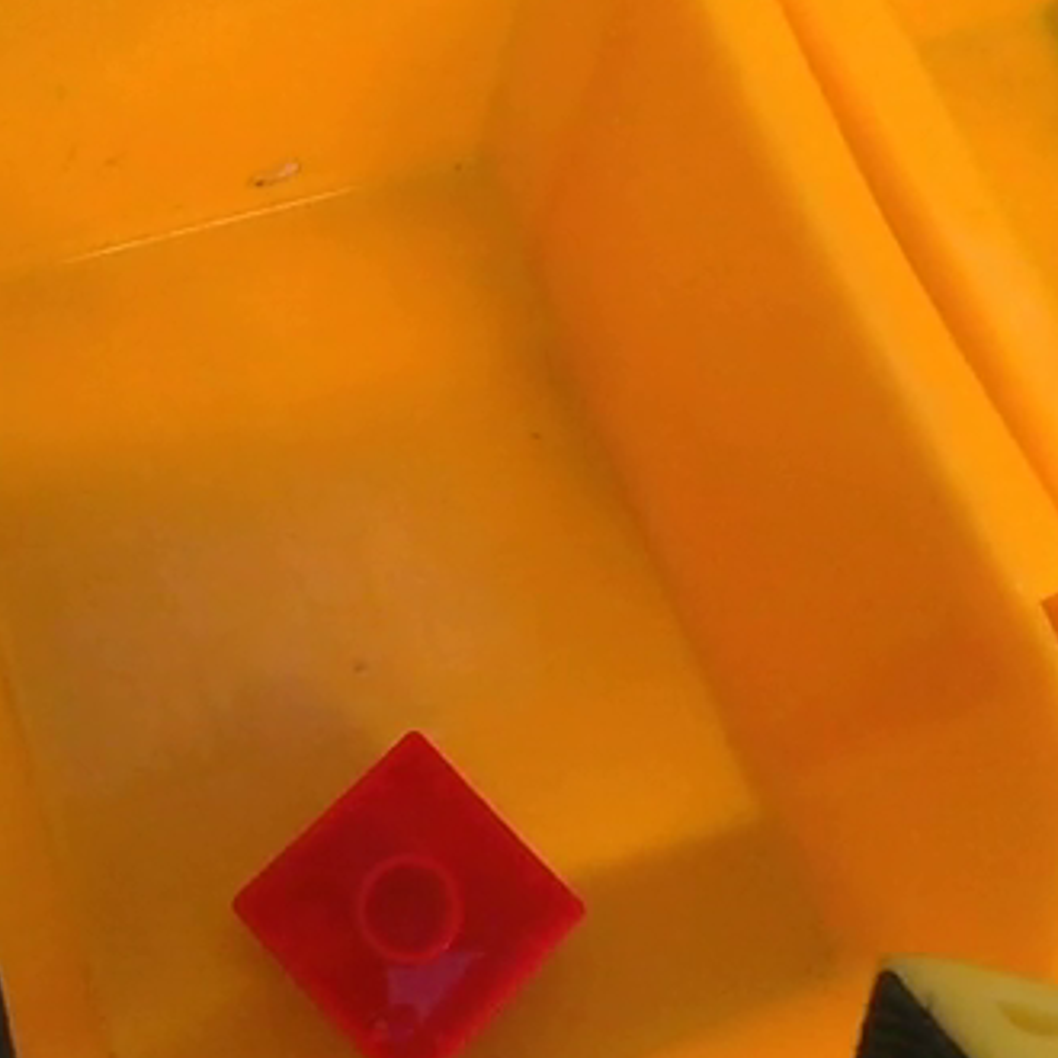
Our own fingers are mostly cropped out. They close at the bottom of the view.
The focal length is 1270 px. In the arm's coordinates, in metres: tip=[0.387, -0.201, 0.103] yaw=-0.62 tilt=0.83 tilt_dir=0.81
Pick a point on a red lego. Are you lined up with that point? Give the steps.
Red lego: at (408, 908)
Where the gripper would land if lowered vertically: (347, 1019)
Gap right in the picture ≈ 0.007 m
Gap up in the picture ≈ 0.014 m
Picture right, in the arm's axes = (cos(yaw), sin(yaw)) = (cos(-0.62), sin(-0.62)) = (0.814, -0.581)
Picture up, in the arm's axes = (-sin(yaw), cos(yaw)) = (0.581, 0.814)
Move = gap right * picture right + gap up * picture up = 0.007 * (0.814, -0.581) + 0.014 * (0.581, 0.814) = (0.014, 0.007) m
Target = tip + move = (0.387, -0.201) + (0.014, 0.007) = (0.401, -0.194) m
Length of the move = sqrt(0.014^2 + 0.007^2) = 0.016 m
Lined up (within 0.02 m)? 0.016 < 0.02, so yes
